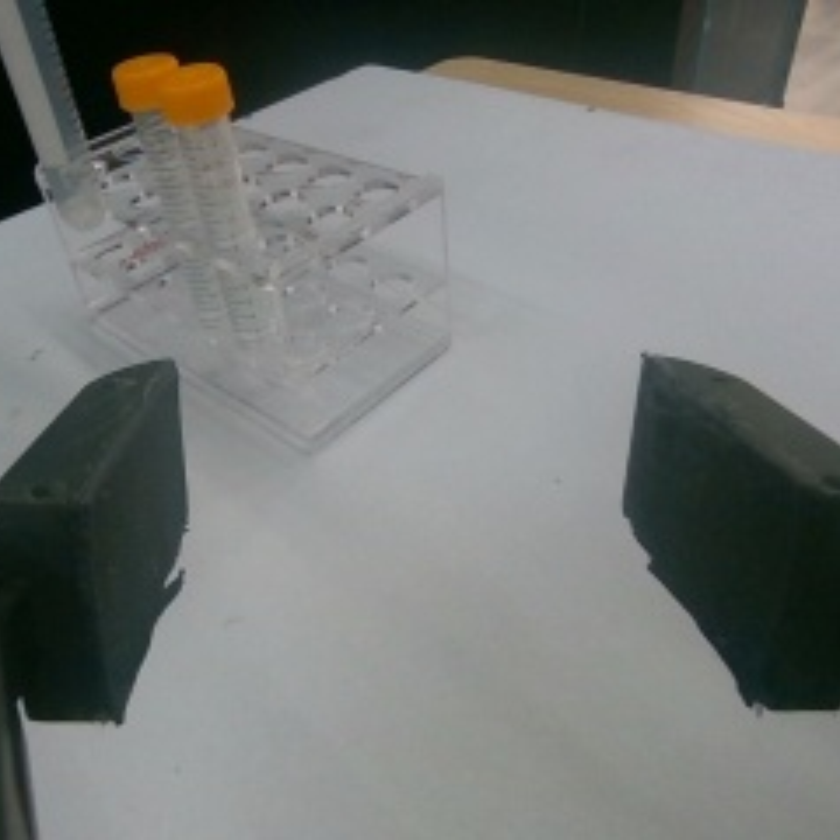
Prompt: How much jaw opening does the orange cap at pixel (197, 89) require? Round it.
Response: I'd put it at 0.02m.

